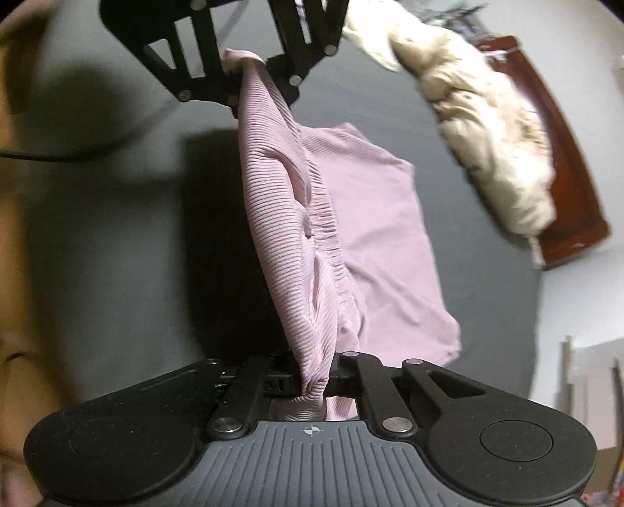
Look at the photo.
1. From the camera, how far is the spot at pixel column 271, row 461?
4.6 cm
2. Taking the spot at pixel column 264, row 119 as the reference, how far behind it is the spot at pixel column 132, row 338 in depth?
2.5 cm
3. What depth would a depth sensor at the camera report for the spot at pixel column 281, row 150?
11.3 cm
